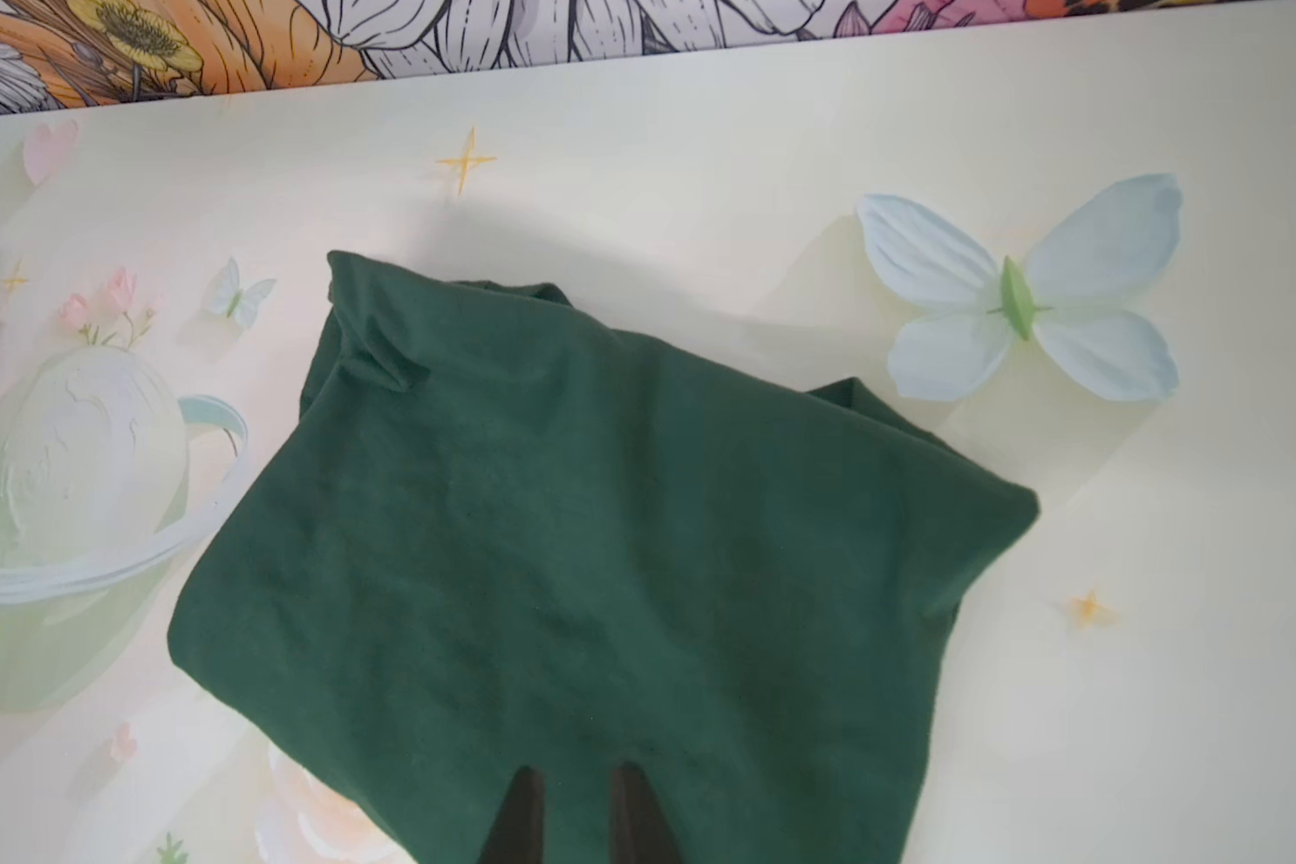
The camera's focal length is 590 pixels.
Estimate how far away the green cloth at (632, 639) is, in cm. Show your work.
True span ≈ 28.0 cm
Endpoints: (248, 493), (927, 752)
Apparent span = √((927 − 248)² + (752 − 493)²) = 727 px
Distance = focal length × true span / apparent span = 590 × 28.0 / 727 = 22.7 cm
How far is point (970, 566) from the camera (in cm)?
19.5
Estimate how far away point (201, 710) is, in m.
0.281
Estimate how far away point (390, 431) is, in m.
0.265
